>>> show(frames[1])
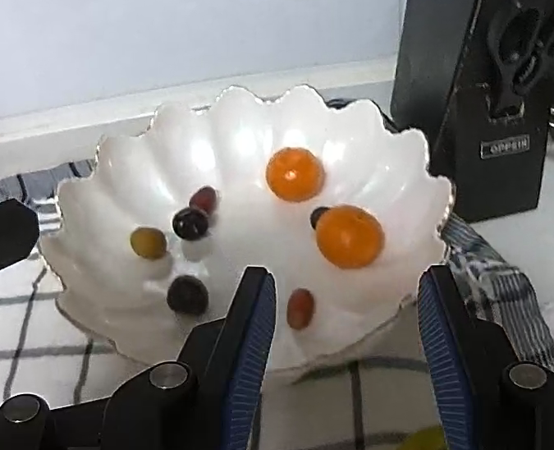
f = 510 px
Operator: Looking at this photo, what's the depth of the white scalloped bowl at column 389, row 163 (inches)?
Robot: 15.1
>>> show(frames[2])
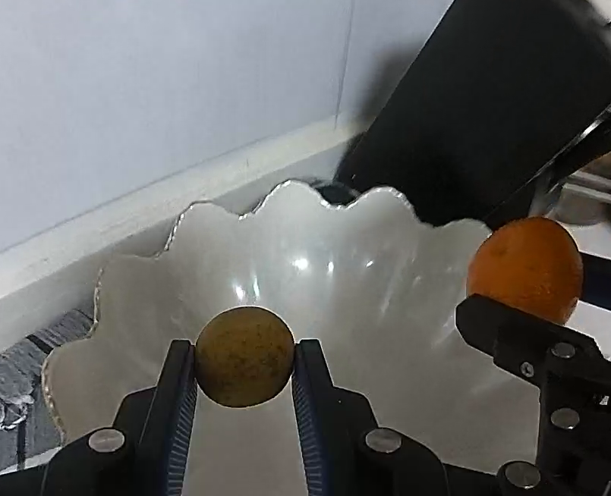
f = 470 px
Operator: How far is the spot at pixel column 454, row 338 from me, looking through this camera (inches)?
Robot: 11.1
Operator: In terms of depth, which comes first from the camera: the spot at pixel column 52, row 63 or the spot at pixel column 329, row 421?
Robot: spot at pixel column 329, row 421
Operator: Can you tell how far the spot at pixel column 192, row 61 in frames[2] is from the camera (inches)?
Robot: 9.9
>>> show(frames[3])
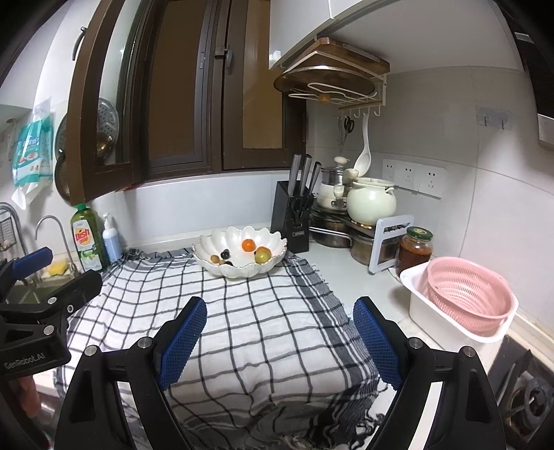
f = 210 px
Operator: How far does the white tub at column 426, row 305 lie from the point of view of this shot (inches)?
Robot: 12.9
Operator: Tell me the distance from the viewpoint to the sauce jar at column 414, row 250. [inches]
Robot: 19.5
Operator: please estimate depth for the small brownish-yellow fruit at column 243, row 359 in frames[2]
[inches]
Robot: 4.2
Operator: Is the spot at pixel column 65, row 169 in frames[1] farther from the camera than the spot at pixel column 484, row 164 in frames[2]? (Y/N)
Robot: Y.
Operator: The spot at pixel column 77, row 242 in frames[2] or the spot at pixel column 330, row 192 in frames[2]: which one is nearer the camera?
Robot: spot at pixel column 77, row 242 in frames[2]
